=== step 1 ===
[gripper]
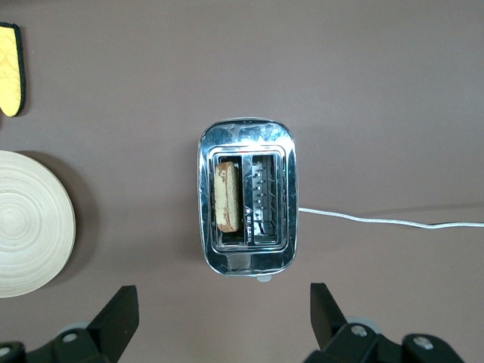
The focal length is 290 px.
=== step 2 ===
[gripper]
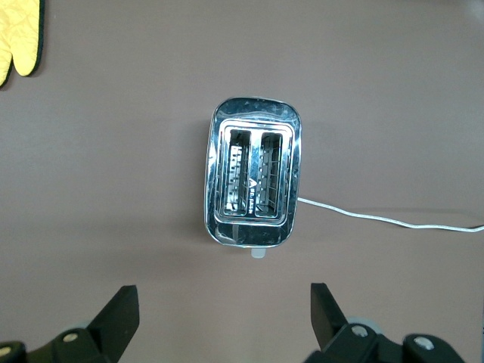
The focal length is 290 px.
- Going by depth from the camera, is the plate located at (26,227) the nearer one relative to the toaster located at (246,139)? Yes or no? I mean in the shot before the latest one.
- no
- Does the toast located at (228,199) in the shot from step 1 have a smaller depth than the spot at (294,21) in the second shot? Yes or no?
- yes
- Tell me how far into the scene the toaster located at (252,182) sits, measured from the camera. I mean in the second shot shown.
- 48.0 centimetres
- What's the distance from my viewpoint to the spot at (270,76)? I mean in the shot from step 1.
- 61.3 centimetres
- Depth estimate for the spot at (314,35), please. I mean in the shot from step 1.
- 60.8 centimetres
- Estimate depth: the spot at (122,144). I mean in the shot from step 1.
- 61.9 centimetres
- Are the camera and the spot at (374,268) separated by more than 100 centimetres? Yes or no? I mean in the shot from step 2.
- no
